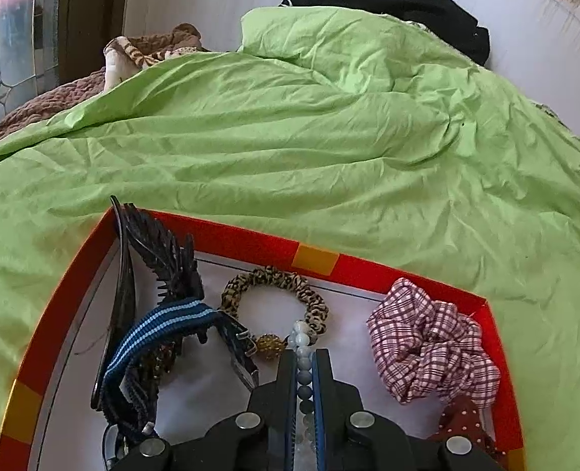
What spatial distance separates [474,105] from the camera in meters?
0.381

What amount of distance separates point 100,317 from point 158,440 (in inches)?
3.81

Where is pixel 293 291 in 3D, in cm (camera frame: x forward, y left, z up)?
(18.0, -0.2, -3.3)

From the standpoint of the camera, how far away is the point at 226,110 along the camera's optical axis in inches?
12.68

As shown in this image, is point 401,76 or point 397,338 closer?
point 397,338

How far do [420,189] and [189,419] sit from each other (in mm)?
326

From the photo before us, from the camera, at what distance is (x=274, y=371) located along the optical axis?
142 mm

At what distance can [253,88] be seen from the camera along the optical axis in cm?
35.2

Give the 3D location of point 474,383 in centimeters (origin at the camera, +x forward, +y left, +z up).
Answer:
(13.5, -10.3, -7.9)

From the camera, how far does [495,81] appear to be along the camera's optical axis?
0.392m

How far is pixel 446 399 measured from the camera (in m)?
0.133

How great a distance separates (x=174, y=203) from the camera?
0.206m

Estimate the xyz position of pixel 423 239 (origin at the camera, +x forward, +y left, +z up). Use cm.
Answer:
(27.0, -12.4, -0.2)

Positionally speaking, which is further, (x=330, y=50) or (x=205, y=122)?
(x=330, y=50)

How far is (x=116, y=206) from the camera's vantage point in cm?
14.2

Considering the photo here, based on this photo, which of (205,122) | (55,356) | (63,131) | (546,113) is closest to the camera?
(55,356)

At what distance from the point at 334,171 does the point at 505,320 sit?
8.55 inches

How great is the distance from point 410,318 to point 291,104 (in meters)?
0.278

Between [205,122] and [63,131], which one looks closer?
[63,131]

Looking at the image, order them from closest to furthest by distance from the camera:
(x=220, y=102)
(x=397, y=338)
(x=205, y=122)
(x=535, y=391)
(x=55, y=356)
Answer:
(x=55, y=356), (x=397, y=338), (x=535, y=391), (x=205, y=122), (x=220, y=102)

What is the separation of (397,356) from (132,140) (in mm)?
269

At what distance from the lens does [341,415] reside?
74mm

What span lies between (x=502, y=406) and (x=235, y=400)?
16.8 centimetres
